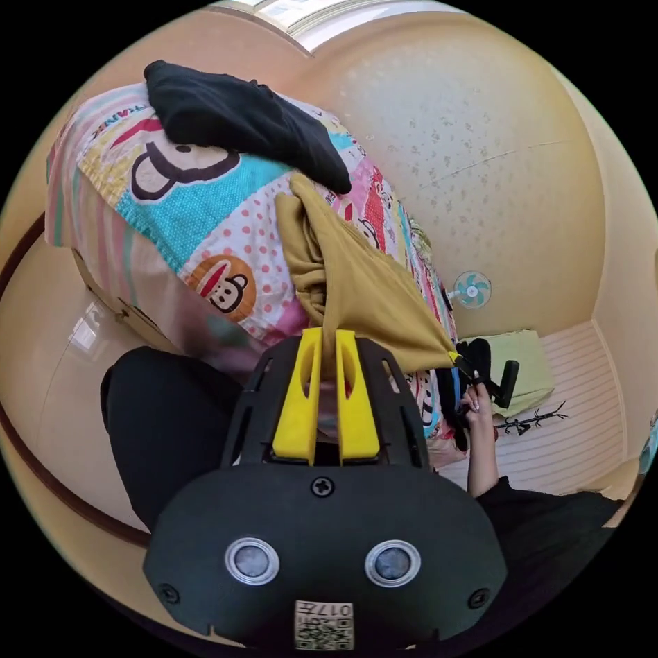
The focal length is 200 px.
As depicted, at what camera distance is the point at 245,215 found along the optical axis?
8.04 inches

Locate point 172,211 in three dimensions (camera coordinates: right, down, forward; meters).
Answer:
(-0.166, -0.127, 0.146)

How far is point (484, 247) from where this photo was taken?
149.2cm

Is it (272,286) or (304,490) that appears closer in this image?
(304,490)

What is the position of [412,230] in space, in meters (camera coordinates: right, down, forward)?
(0.696, -0.827, 1.444)

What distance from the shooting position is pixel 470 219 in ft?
4.49

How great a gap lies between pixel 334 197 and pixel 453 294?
1.87 m

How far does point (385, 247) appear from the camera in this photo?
622mm

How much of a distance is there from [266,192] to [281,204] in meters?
0.04

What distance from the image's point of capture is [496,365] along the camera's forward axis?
6.227 feet

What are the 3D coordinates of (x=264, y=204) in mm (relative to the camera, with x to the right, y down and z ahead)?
(-89, -172, 231)

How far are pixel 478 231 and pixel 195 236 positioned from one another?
2169 mm

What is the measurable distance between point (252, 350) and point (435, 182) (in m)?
1.92

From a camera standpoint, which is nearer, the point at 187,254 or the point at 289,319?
the point at 187,254

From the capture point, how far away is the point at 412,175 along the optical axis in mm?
1279

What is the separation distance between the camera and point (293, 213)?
0.24m

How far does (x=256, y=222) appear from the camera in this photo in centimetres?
21.6

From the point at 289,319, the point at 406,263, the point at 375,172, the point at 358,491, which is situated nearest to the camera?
the point at 358,491

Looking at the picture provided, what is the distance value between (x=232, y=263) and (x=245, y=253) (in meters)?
0.02

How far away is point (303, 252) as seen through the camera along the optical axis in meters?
0.24

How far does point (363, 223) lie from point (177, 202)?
53.1cm

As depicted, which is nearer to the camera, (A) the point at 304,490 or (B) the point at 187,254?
(A) the point at 304,490

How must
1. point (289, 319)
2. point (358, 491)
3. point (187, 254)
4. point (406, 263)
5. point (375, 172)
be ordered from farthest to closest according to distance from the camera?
point (375, 172), point (406, 263), point (289, 319), point (187, 254), point (358, 491)
